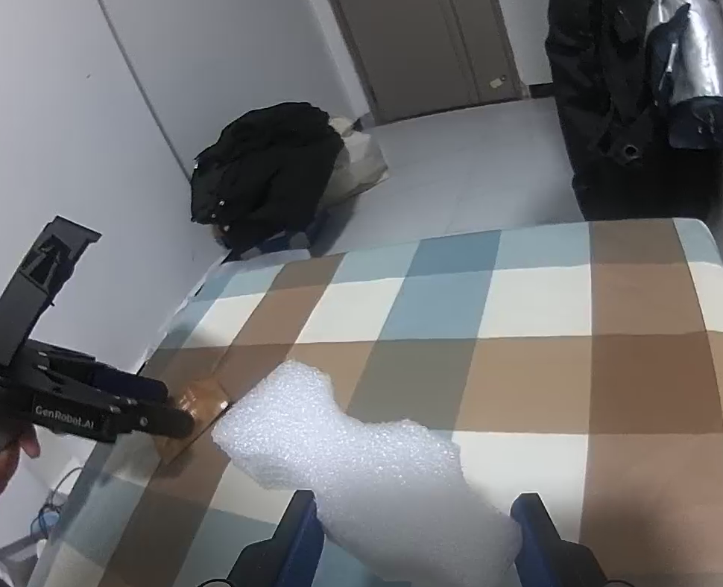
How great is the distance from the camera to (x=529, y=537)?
8.6 centimetres

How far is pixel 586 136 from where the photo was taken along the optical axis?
1.362ft

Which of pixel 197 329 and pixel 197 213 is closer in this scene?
pixel 197 329

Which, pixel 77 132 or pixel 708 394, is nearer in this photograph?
pixel 708 394

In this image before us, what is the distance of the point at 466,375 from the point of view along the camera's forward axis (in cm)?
22.6

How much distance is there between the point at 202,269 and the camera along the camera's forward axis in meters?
1.395

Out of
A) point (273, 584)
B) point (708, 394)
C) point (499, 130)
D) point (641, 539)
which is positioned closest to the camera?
point (273, 584)

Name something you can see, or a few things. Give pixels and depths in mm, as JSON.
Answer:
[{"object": "packet", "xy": [203, 400], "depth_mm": 278}, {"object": "folded umbrella", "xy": [691, 39], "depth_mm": 260}]

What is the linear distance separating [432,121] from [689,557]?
2.337m

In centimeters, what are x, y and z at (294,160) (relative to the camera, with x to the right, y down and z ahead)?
(-18.8, -36.6, 121.5)

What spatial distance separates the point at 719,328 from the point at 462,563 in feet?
0.602

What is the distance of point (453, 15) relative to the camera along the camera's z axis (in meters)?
2.019

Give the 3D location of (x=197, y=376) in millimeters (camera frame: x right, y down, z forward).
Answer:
(-123, 57, 323)

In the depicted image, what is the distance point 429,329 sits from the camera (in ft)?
0.871

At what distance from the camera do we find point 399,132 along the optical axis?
2228 millimetres

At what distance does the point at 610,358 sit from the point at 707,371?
0.050 metres

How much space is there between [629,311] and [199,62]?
5.370 feet

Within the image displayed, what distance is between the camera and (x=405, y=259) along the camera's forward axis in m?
0.336
